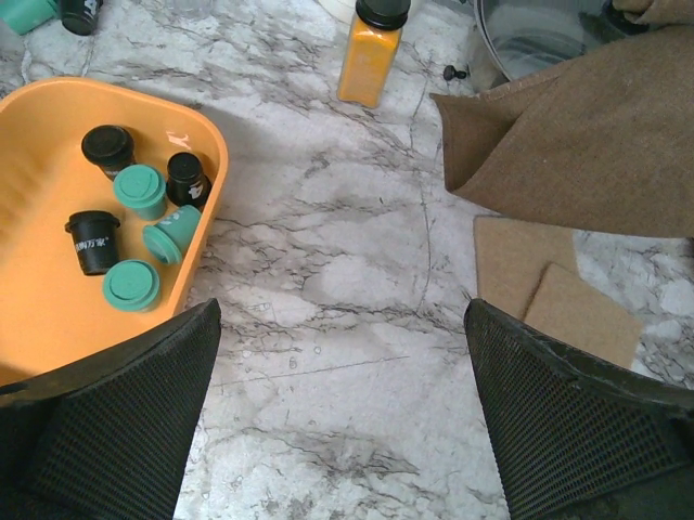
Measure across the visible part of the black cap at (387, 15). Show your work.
Actual span ≈ 3.8 cm
Opposite edges: (358, 15), (407, 15)
Apparent span = 407 − 358 = 49 px
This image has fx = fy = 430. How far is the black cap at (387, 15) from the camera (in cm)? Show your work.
Distance = focal length × actual span / apparent span = 430 × 3.8 / 49 = 33.3 cm
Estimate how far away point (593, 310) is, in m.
0.371
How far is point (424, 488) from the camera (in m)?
0.317
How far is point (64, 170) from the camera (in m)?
0.345
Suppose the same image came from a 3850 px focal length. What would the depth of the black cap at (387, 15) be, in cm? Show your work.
Distance = focal length × actual span / apparent span = 3850 × 3.8 / 49 = 298.6 cm
